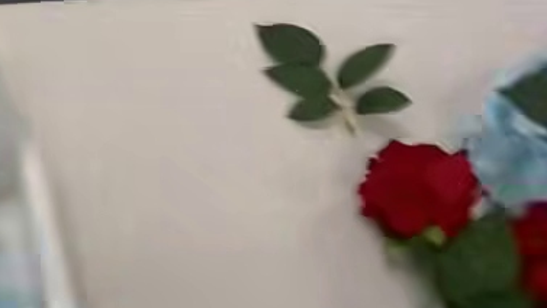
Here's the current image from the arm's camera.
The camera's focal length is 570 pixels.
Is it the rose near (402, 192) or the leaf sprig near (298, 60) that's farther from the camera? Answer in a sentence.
Between the rose near (402, 192) and the leaf sprig near (298, 60), the object deeper in the scene is the leaf sprig.
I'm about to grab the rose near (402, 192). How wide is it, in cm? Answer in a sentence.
Measured across, the rose near (402, 192) comes to 7.5 cm.
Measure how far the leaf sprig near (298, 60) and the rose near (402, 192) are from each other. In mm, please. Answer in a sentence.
From the leaf sprig near (298, 60) to the rose near (402, 192) it is 175 mm.
